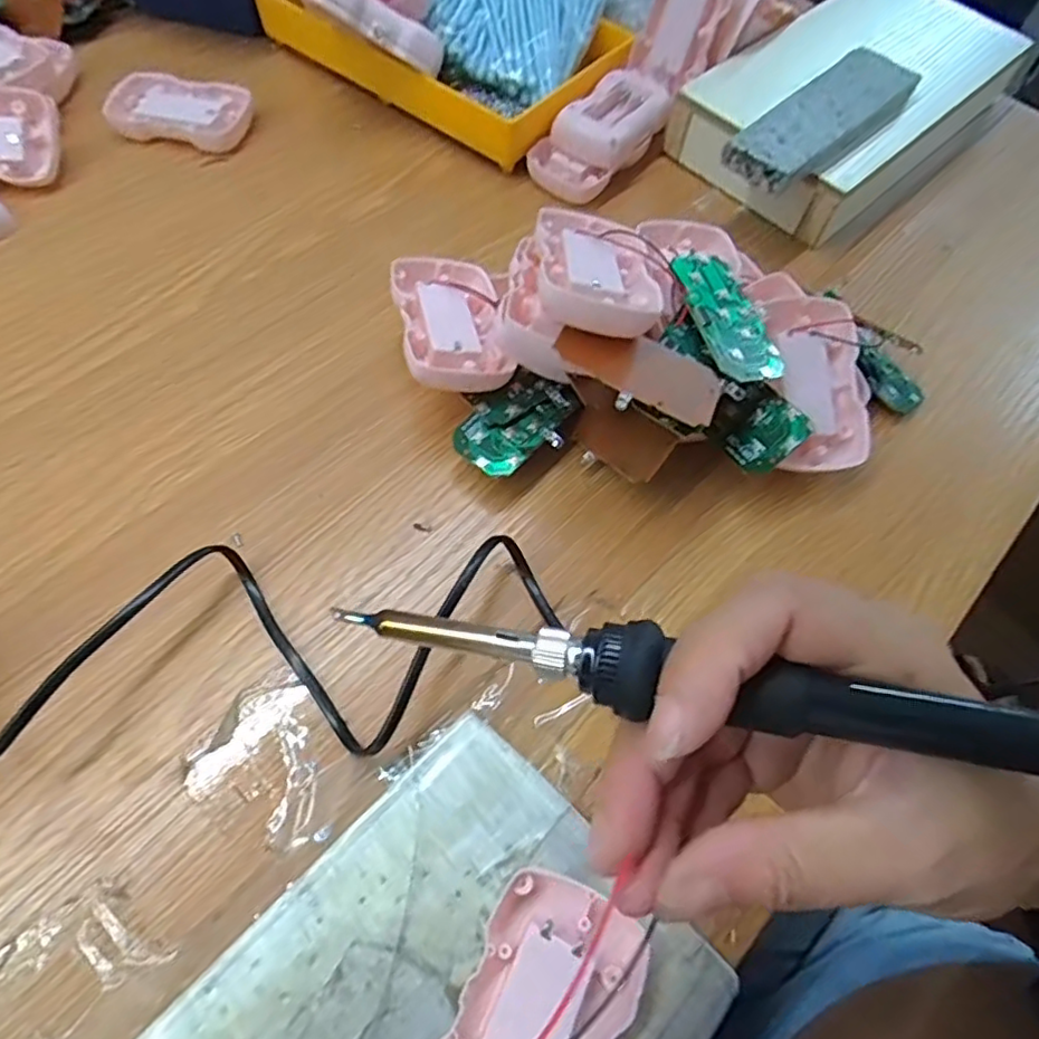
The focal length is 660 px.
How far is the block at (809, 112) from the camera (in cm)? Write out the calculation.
Edge pixels: (744, 179), (903, 66)
Real size ≈ 12.3 cm
Size in pixels = √((903 - 744)² + (179 - 66)²) = 195 px
Distance from the camera = focal length · real size / size in pixels = 660 · 12.3 / 195 = 41.6 cm
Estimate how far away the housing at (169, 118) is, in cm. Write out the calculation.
Edge pixels: (105, 100), (251, 124)
Real size ≈ 10.1 cm
Size in pixels = √((251 - 105)² + (124 - 100)²) = 148 px
Distance from the camera = focal length · real size / size in pixels = 660 · 10.1 / 148 = 45.0 cm
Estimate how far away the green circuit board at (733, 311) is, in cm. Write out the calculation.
Edge pixels: (692, 252), (759, 382)
Real size ≈ 6.9 cm
Size in pixels = √((759 - 692)² + (382 - 252)²) = 146 px
Distance from the camera = focal length · real size / size in pixels = 660 · 6.9 / 146 = 31.2 cm
